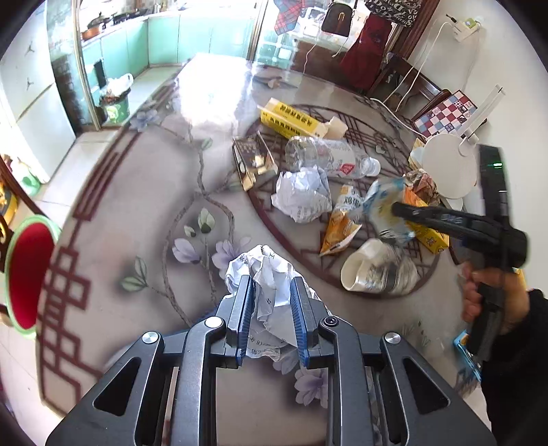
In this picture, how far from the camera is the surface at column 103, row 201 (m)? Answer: Maybe 0.216 m.
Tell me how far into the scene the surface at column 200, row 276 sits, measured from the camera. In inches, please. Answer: The surface at column 200, row 276 sits about 8.2 in away.
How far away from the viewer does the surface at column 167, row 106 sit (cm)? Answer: Depth: 32.7 cm.
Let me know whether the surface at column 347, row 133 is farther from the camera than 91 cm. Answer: nope
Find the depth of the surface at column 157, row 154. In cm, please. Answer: It's about 26.8 cm away.
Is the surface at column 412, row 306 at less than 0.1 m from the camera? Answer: nope
